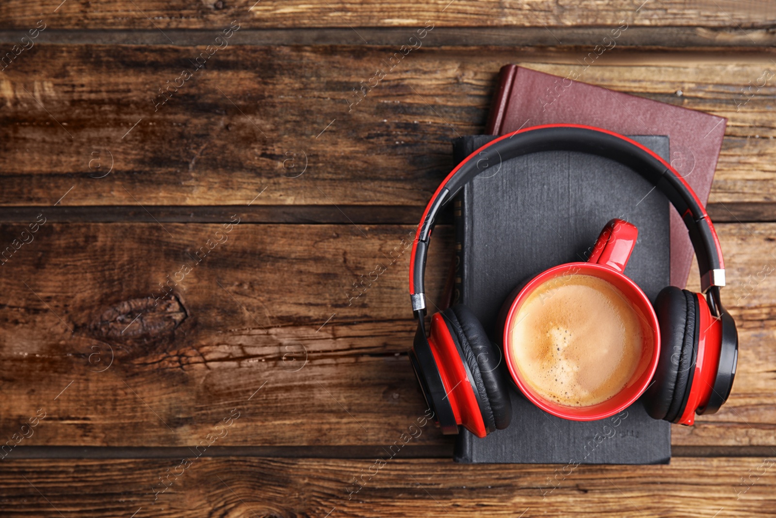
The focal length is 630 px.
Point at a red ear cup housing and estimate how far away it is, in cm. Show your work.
Pixel: (685, 357)
Opposite edges: (681, 423), (690, 292)
Span in pixels = √((690 − 681)² + (423 − 292)²) = 131 px
Real span ≈ 7.1 cm
Depth = focal length × real span / span in pixels = 630 × 7.1 / 131 = 34.1 cm
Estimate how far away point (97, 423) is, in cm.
42.6
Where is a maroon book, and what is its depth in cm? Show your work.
Pixel: (621, 118)
Opposite edges: (500, 74), (712, 178)
Span in pixels = √((712 − 500)² + (178 − 74)²) = 236 px
Real span ≈ 15.4 cm
Depth = focal length × real span / span in pixels = 630 × 15.4 / 236 = 41.1 cm
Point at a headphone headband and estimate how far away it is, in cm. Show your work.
Pixel: (584, 145)
Opposite edges: (438, 187), (696, 196)
Span in pixels = √((696 − 438)² + (196 − 187)²) = 258 px
Real span ≈ 14.6 cm
Depth = focal length × real span / span in pixels = 630 × 14.6 / 258 = 35.7 cm
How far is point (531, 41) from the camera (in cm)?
43.0
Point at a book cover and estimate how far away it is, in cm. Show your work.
Pixel: (535, 242)
Opposite edges: (546, 151), (567, 461)
Span in pixels = √((567 − 546)² + (461 − 151)²) = 311 px
Real span ≈ 19.1 cm
Depth = focal length × real span / span in pixels = 630 × 19.1 / 311 = 38.7 cm
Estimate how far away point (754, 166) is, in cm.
42.5
